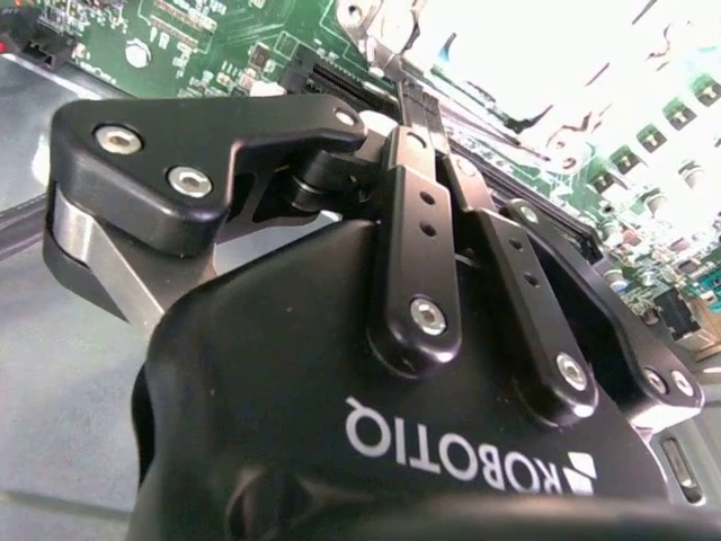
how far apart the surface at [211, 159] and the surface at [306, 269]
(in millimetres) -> 26 mm
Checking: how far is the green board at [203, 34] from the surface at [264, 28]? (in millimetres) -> 19 mm
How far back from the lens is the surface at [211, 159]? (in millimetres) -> 75 mm
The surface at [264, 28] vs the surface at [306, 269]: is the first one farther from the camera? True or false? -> true
